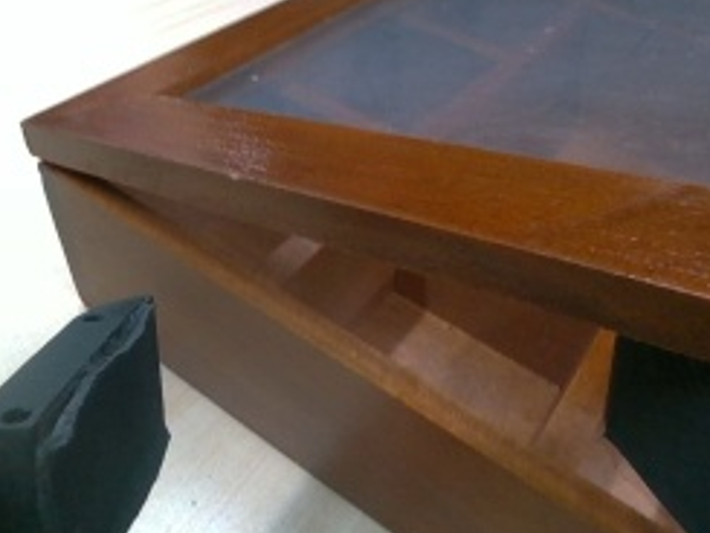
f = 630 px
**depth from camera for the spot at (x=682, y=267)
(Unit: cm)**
~7.1 cm.

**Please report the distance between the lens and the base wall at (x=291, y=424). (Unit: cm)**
~14.6 cm.

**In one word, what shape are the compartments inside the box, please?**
Rectangular

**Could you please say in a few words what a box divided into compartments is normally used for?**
Storing and organising small items

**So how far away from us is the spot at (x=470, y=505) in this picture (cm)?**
~12.0 cm.

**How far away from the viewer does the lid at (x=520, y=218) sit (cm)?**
~8.1 cm.

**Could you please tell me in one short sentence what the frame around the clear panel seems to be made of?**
The frame seems to be made of polished brown wood.

